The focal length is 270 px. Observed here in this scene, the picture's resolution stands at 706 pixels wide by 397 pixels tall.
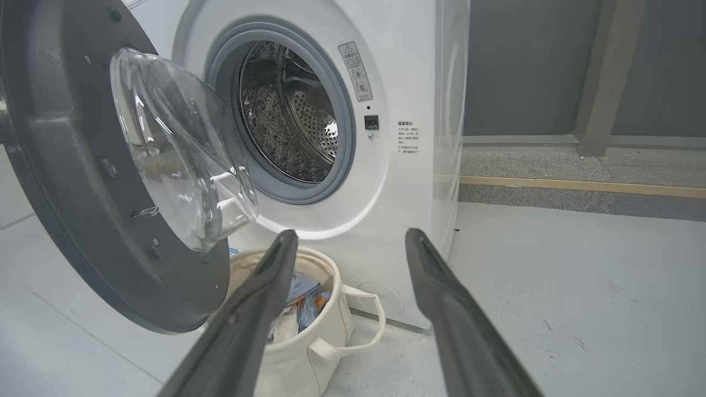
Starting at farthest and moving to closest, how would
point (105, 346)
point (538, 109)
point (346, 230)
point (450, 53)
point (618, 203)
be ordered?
point (538, 109) > point (618, 203) > point (105, 346) > point (346, 230) > point (450, 53)

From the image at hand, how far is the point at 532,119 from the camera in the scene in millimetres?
1113

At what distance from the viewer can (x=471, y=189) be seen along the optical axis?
41.01 inches

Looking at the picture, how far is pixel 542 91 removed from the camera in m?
1.052

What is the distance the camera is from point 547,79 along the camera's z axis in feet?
3.362

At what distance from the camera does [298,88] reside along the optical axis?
2.563ft

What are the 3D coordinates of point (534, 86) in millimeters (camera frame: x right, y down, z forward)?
(732, -441, 1055)

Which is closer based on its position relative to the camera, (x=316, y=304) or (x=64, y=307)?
(x=316, y=304)

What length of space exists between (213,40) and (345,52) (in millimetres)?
255

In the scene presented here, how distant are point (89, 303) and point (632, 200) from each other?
1.791 meters

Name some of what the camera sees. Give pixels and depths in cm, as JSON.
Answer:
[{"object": "pillar", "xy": [601, 78], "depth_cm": 88.9}]

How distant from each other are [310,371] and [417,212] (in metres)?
0.319

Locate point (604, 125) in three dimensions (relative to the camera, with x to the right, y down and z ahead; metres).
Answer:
(0.927, -0.263, 0.948)

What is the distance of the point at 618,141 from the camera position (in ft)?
3.293

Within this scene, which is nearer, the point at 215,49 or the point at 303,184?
the point at 215,49

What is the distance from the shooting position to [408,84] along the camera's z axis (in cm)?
35.9

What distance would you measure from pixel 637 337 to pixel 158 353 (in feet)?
3.557

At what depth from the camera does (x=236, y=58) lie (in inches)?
19.57
